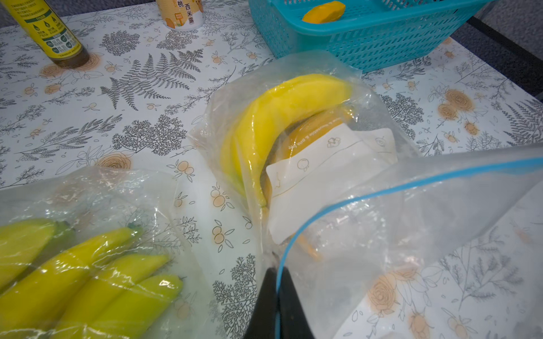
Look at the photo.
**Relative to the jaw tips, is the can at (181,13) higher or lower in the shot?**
higher

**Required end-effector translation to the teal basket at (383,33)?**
13.7cm to the right, then 12.1cm up, then 22.2cm forward

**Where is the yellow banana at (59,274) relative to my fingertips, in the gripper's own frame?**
14.1cm to the left, then 2.7cm down, then 2.0cm forward

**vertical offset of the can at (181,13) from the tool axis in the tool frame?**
16.0cm up

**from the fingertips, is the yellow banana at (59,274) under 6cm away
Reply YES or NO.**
NO

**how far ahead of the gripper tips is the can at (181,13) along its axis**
32.5cm

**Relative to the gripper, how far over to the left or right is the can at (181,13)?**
15.2cm to the left

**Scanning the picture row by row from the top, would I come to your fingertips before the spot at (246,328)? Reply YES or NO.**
YES

